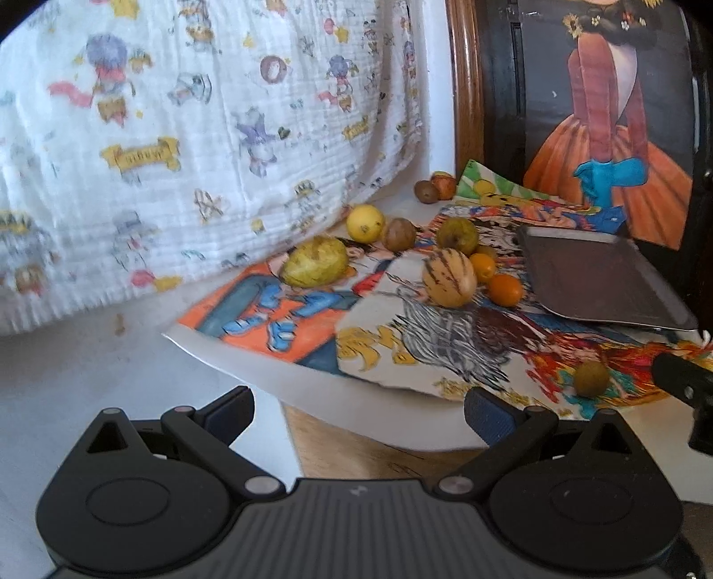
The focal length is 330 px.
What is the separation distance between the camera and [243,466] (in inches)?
2.54

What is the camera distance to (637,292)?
291 millimetres

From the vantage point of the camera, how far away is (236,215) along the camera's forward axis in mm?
289

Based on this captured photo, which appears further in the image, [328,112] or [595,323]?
[328,112]

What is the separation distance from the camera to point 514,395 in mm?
178

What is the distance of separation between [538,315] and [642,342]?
0.373 feet

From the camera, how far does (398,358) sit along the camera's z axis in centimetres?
21.9

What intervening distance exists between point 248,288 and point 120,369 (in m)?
0.16

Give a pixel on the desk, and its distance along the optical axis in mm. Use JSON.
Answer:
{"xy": [401, 434], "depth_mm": 176}

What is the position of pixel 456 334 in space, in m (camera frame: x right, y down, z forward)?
(0.075, 0.019, 0.248)

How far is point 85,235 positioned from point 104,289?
47 mm

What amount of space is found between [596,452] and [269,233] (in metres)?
0.34

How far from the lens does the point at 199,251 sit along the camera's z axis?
0.893ft

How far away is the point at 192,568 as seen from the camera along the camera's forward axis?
3.4cm

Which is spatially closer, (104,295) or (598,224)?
(104,295)

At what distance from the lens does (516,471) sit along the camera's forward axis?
0.195ft

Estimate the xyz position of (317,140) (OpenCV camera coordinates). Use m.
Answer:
(-0.050, -0.203, 0.356)

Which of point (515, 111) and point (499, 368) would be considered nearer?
point (499, 368)
